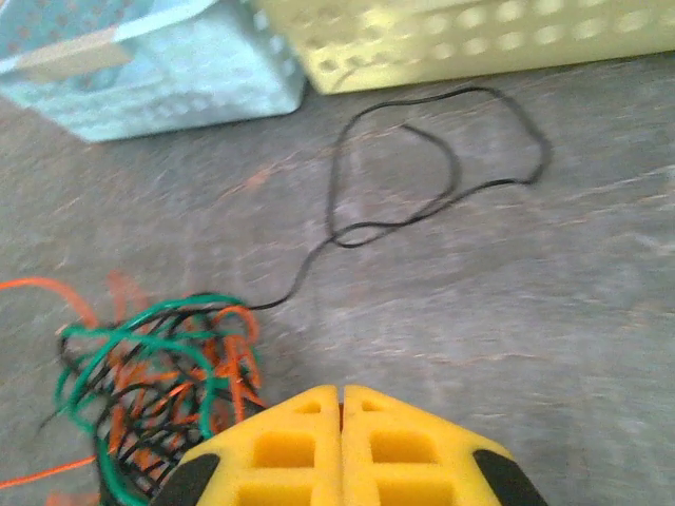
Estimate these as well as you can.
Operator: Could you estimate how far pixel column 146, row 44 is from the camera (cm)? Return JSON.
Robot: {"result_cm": 19.7}
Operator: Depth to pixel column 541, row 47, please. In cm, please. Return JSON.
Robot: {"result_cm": 17.8}
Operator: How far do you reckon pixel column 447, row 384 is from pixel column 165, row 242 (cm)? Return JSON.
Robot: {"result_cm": 18.3}
